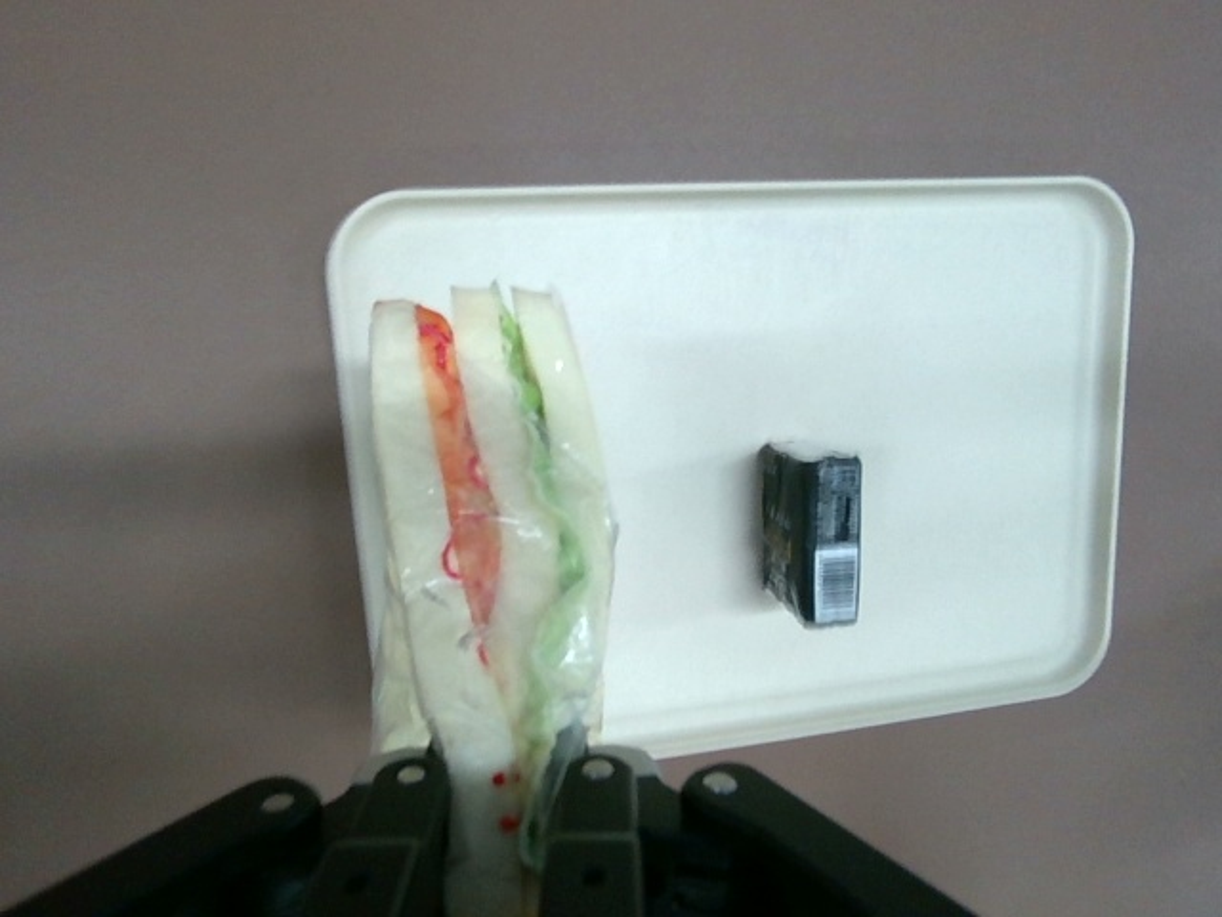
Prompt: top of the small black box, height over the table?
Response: 6.0 centimeters

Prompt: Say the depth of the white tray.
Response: 37.2 centimeters

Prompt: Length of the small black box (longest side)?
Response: 7.4 centimeters

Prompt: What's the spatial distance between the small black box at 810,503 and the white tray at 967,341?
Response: 13.8 centimeters

